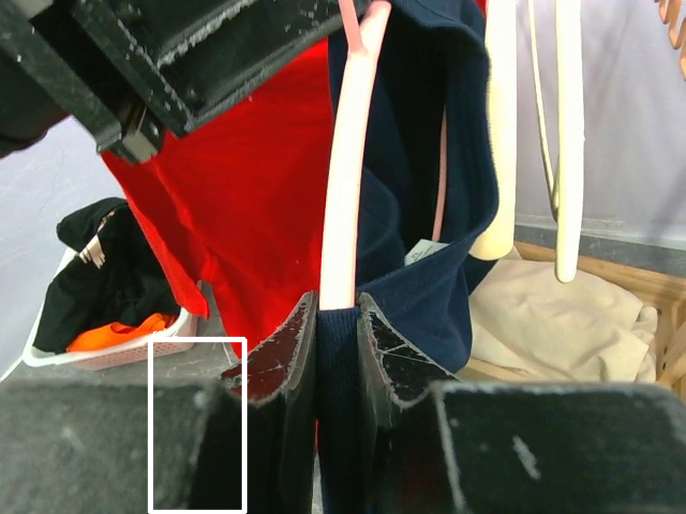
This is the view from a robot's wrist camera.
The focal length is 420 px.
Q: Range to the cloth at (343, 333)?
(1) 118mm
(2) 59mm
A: 1
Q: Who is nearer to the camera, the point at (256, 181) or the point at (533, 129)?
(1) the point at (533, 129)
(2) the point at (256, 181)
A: 2
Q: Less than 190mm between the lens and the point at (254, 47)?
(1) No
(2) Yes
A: 2
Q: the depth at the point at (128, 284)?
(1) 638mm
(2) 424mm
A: 1
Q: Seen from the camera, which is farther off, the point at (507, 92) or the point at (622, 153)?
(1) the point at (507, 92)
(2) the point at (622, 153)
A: 2
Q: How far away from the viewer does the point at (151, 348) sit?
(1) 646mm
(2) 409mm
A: 1
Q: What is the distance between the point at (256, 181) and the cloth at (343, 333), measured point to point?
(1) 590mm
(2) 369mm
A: 2
